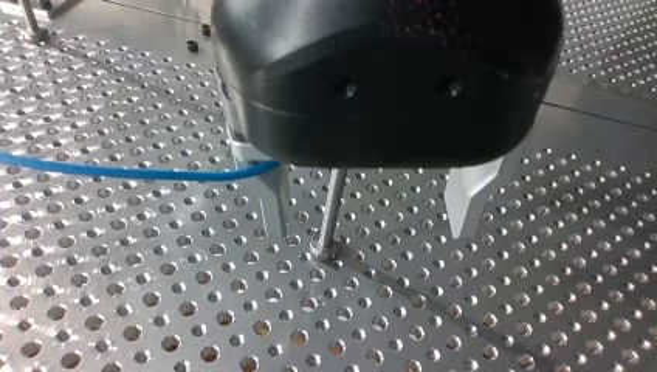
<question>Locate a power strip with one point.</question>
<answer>This image doesn't seem to have a power strip in it.</answer>
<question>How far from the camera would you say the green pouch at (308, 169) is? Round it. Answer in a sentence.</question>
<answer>There isn't a green pouch in this view.</answer>
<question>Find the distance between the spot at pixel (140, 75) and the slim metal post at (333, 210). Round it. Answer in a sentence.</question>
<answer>They're about 22 centimetres apart.</answer>
